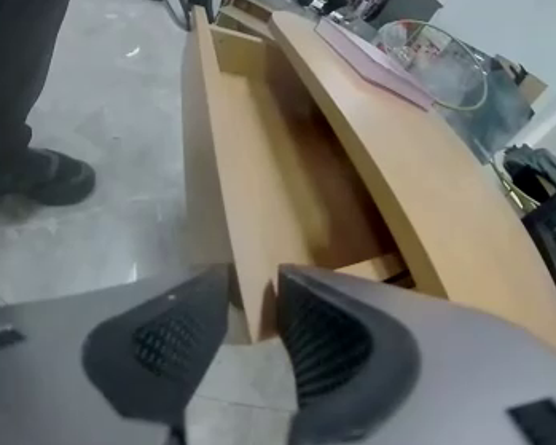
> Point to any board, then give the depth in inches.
222,157, 5.4 inches
